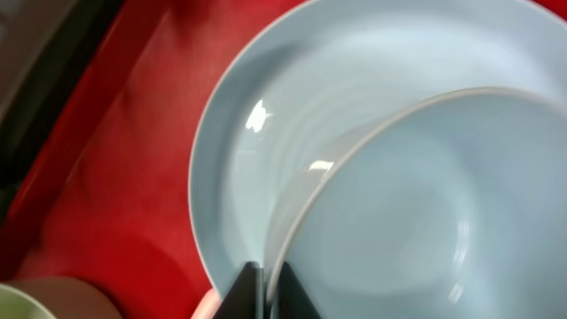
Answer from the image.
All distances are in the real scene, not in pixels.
line length the spot at [265, 81] to the spot at [490, 217]: 11.9 cm
shallower of the spot at [133, 248] and the spot at [414, 301]: The spot at [414, 301]
distance the spot at [414, 301] to the spot at [133, 248]: 15.3 cm
camera range to the spot at [265, 81]: 16.0 cm
true distance the spot at [432, 193] to the spot at [9, 297]: 23.3 cm
nearer to lens (the spot at [9, 297] / the spot at [490, 217]): The spot at [490, 217]
